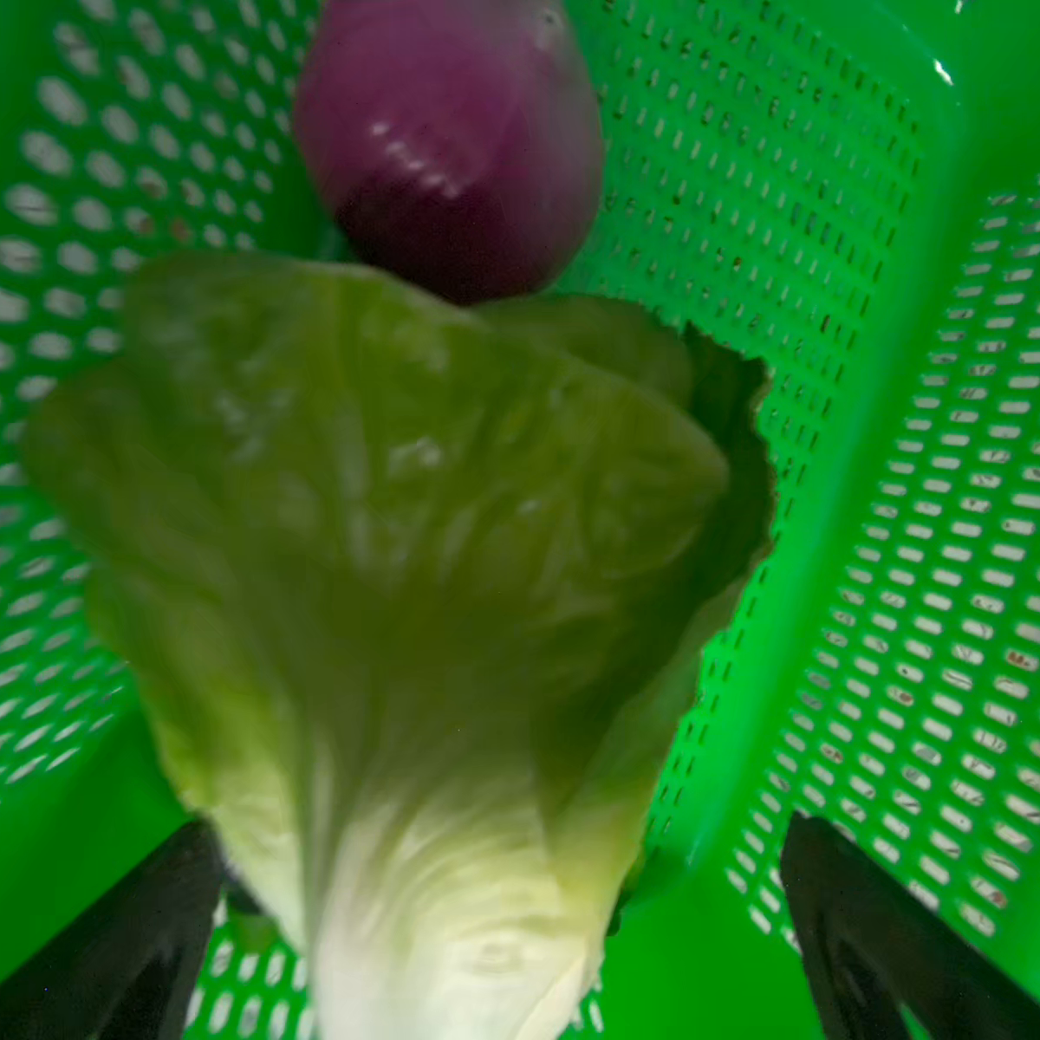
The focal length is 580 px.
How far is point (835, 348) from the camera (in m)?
0.205
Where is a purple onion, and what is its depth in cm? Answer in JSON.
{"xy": [449, 144], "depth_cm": 11.3}
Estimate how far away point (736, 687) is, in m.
0.214
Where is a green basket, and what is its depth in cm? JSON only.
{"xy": [973, 451], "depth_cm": 18.0}
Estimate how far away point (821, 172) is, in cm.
19.4
